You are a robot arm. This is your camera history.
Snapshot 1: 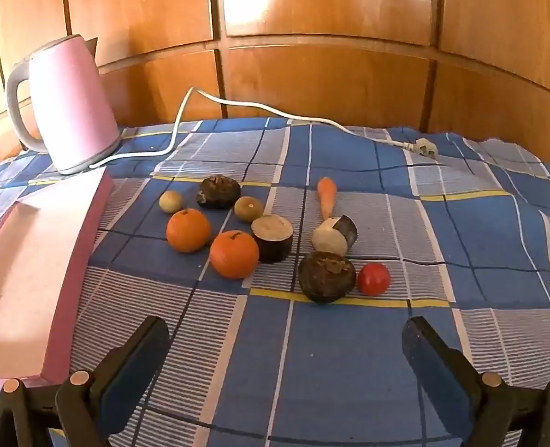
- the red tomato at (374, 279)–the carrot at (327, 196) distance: 122 millimeters
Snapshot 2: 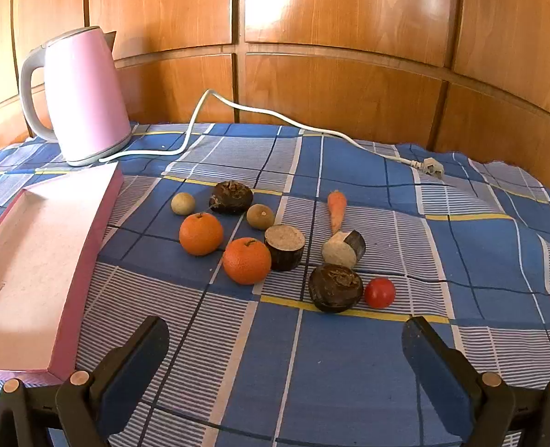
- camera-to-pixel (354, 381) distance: 165 millimeters
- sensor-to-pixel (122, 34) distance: 448 millimeters
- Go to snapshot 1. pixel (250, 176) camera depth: 353 millimeters
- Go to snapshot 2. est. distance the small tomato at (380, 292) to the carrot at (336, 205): 126 millimeters
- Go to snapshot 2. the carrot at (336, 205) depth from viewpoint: 308 millimeters
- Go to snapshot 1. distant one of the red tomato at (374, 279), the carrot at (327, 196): the carrot
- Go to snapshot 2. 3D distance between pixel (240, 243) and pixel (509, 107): 575 millimeters
